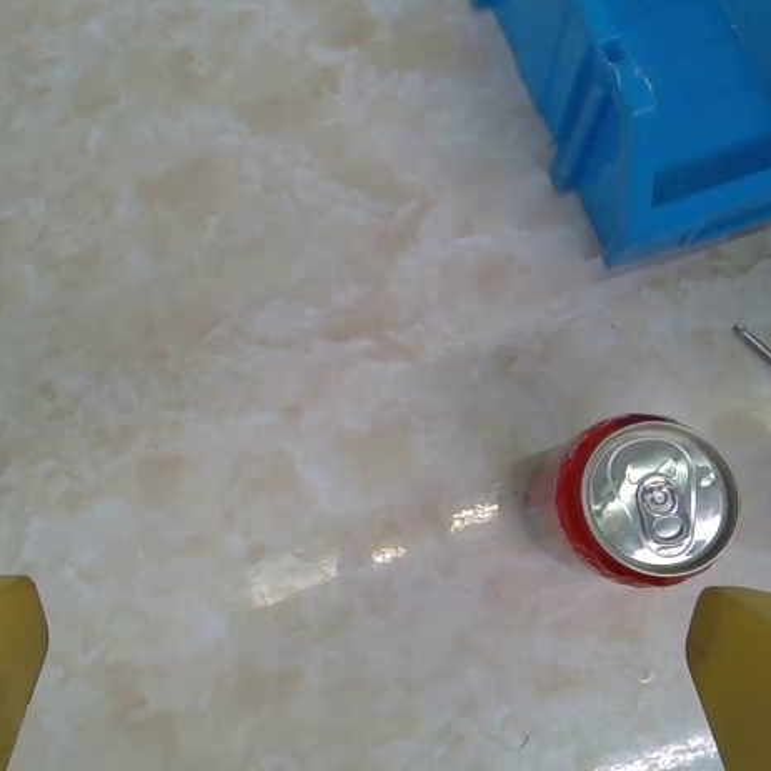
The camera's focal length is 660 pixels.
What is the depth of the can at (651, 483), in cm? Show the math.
Physical size ≈ 6.2 cm
Edge pixels: (583, 559), (698, 432)
Size in the image = √((698 − 583)² + (559 − 432)²) = 171 px
Depth = focal length × physical size ÷ size in the image = 660 × 6.2 ÷ 171 = 23.9 cm
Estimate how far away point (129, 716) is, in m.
0.340
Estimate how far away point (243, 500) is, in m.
0.360
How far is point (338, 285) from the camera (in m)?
0.382
